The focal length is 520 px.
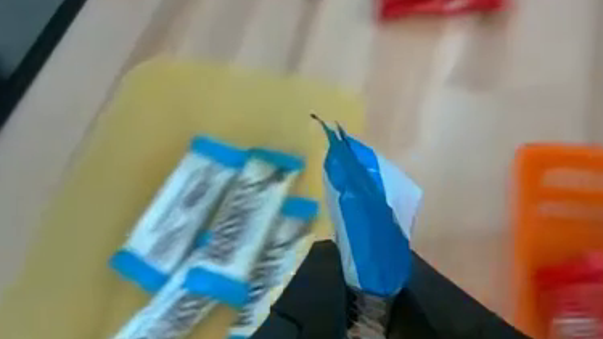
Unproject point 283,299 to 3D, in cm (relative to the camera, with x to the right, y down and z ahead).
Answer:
(-0.3, 2.0, 8.0)

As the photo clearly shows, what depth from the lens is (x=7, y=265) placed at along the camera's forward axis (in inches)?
12.40

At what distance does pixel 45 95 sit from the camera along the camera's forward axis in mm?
378

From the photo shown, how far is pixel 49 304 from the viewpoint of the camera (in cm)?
25.7

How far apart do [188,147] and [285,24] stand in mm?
123

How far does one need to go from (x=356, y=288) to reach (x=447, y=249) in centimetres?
20.0

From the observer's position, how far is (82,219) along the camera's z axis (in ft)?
0.873

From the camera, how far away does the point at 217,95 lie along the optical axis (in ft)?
0.959

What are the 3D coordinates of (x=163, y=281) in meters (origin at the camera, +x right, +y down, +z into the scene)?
(-0.072, 0.059, 0.278)

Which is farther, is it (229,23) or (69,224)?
(229,23)

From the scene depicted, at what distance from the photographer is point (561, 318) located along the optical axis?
0.230m

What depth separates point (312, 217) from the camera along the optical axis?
11.04 inches

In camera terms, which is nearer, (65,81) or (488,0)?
(488,0)

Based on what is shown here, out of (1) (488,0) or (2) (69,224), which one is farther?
(1) (488,0)

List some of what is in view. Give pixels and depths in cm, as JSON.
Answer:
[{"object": "yellow bin", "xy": [142, 143], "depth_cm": 29.6}, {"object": "blue-and-white candy", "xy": [367, 216], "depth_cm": 8.8}]

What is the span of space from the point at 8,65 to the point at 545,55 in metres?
0.378

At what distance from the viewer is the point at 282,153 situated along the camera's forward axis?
306mm

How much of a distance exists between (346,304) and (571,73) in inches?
11.38
